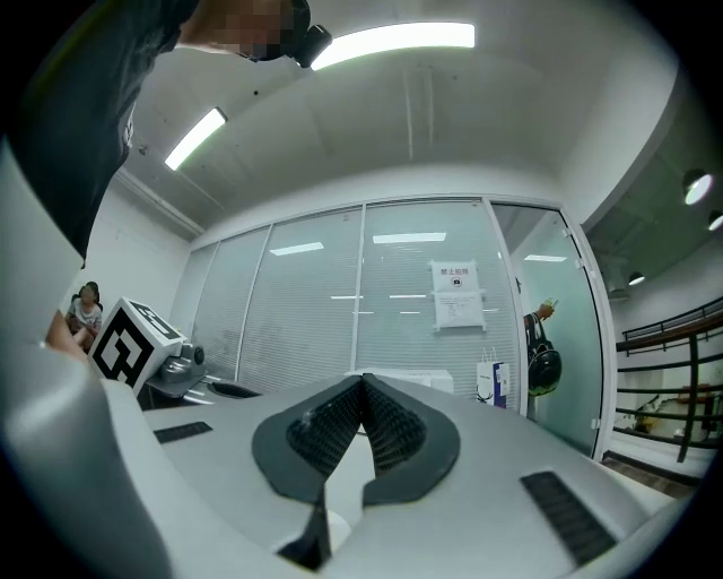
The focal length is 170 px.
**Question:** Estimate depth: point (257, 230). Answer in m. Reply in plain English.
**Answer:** Measured from the camera, point (257, 230) is 1.854 m away.

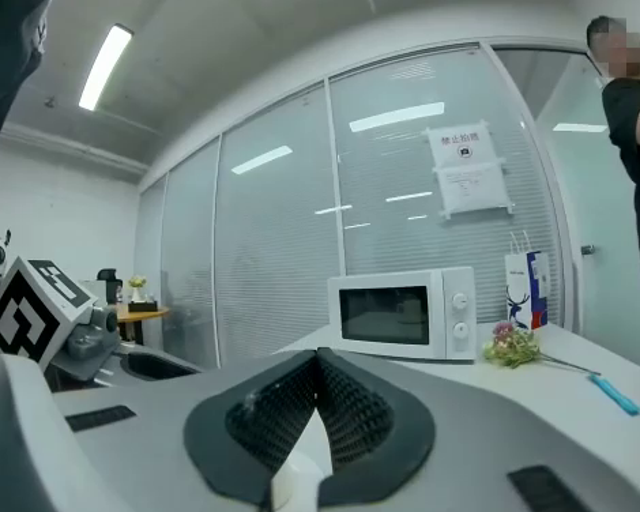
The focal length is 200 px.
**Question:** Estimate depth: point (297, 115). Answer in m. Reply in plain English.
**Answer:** Measured from the camera, point (297, 115) is 1.279 m away.

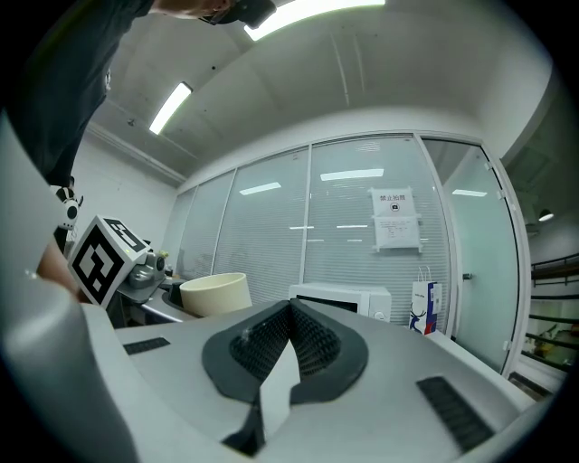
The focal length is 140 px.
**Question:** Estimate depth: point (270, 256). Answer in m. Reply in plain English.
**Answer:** Measured from the camera, point (270, 256) is 1.172 m away.

